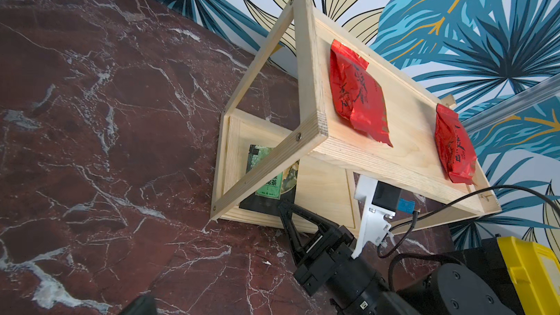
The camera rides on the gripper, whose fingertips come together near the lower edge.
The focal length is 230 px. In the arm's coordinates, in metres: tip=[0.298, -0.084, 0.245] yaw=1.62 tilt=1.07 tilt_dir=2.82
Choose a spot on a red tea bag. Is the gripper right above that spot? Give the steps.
Red tea bag: pixel (358, 97)
Spot straight below the gripper: (155, 304)
Offset right in the image ≈ 0.091 m
Offset up in the image ≈ 0.148 m
Image right, in the arm's axes = (cos(yaw), sin(yaw)) = (cos(1.62), sin(1.62)) = (-0.049, 0.999)
Image up, in the arm's axes = (-sin(yaw), cos(yaw)) = (-0.999, -0.049)
Move = offset right × image right + offset up × image up = 0.091 × (-0.049, 0.999) + 0.148 × (-0.999, -0.049) = (-0.152, 0.084) m
New position = tip + move = (0.298, -0.084) + (-0.152, 0.084) = (0.146, 0.000) m
Length of the move = √((-0.152)² + 0.084²) = 0.174 m
Lined up (within 0.02 m)? 0.174 ≥ 0.02, so no
